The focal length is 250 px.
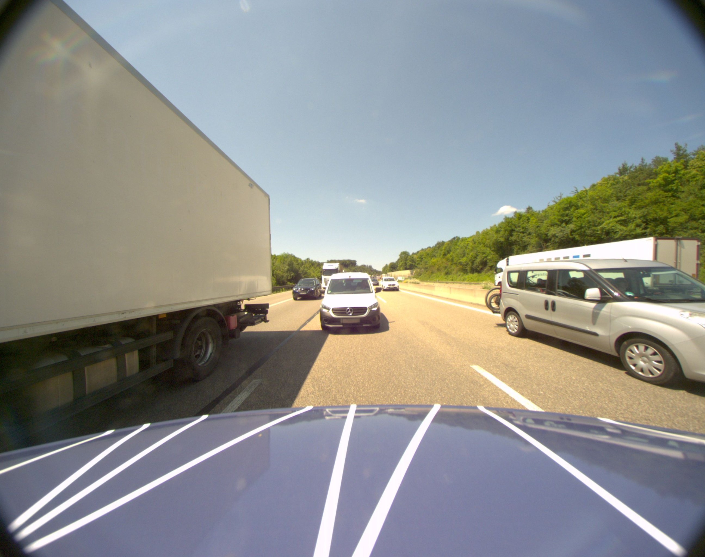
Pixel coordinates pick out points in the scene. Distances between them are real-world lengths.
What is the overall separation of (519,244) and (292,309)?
5674 cm

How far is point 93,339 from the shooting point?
7.60 feet

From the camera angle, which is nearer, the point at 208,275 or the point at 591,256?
the point at 208,275

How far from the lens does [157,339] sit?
10.8ft

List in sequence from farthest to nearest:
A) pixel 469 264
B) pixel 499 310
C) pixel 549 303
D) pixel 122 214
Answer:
pixel 469 264 > pixel 499 310 > pixel 549 303 > pixel 122 214

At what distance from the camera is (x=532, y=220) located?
53545mm

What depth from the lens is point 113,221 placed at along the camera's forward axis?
8.21 feet

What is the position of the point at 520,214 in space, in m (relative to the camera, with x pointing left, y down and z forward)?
(-38.33, -15.34, 56.80)

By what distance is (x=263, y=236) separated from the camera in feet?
21.4

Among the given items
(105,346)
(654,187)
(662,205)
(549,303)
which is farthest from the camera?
(654,187)

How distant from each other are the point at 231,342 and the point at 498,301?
674 centimetres

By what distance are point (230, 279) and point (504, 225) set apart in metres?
66.8

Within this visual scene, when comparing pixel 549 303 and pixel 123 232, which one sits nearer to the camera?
pixel 123 232

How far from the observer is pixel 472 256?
229 feet

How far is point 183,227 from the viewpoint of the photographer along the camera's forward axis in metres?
3.53

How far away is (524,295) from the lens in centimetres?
602

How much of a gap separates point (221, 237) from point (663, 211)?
149 ft

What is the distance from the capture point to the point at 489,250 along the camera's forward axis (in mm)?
64141

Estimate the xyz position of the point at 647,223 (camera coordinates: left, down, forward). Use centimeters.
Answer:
(-3696, -727, 3114)

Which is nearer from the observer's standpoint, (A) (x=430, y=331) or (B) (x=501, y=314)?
(B) (x=501, y=314)

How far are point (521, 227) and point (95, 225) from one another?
216ft

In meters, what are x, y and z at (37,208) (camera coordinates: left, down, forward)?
(2.45, -0.56, 1.92)

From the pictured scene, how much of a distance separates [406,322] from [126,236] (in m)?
8.05
